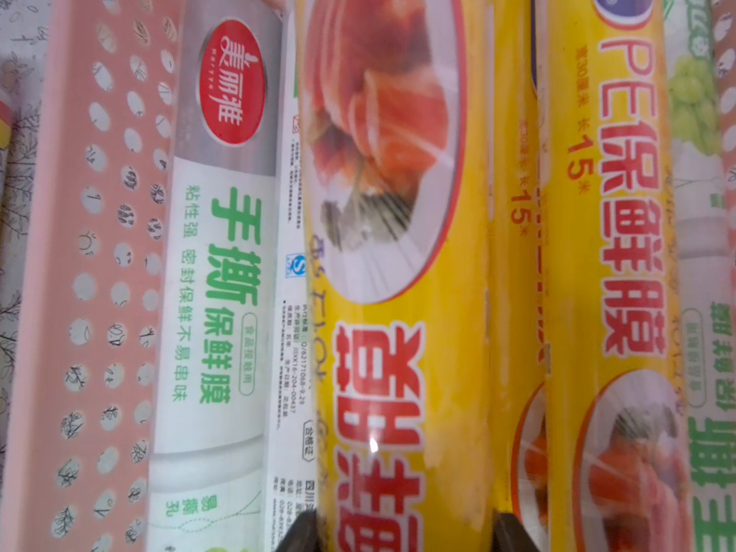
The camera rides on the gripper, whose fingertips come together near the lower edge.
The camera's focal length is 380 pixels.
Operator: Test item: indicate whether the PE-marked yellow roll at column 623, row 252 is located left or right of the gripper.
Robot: To bring the tool in line with the PE-marked yellow roll at column 623, row 252, nudge it right.
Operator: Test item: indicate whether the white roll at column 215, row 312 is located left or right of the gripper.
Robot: To bring the tool in line with the white roll at column 215, row 312, nudge it left.
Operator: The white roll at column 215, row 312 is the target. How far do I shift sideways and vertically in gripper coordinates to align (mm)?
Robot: The alignment correction needed for the white roll at column 215, row 312 in the gripper frame is 74 mm to the left and 23 mm up.
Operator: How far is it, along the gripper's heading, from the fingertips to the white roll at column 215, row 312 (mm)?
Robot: Counting only the direction the gripper points, the white roll at column 215, row 312 is ahead of the jaw tips by 74 mm.
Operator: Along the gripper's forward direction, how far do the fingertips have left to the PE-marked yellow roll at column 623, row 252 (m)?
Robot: Along the tool axis, the PE-marked yellow roll at column 623, row 252 sits beyond the tool tip by 0.047 m.
